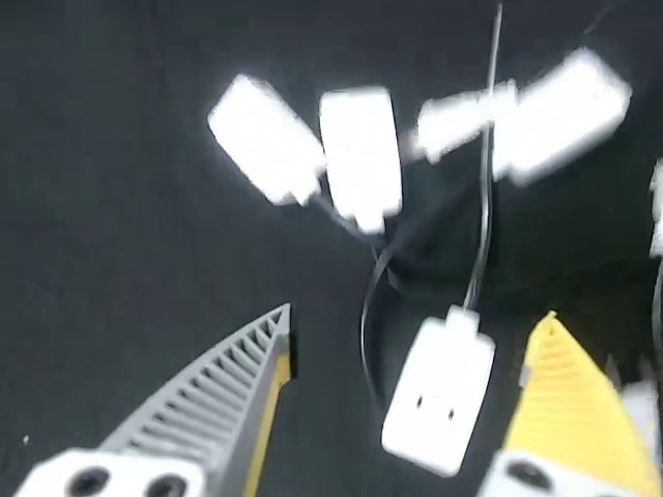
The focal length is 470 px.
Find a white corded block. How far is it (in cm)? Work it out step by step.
Position in the image: (442, 382)
Edges: (401, 374), (482, 402)
Span in the image = √((482 - 401)² + (402 - 374)²) = 86 px
Actual span ≈ 3.0 cm
Depth = focal length · actual span / span in the image = 470 · 3.0 / 86 = 16.4 cm
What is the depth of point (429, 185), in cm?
20.8
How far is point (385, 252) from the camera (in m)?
0.204
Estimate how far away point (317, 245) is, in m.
0.208
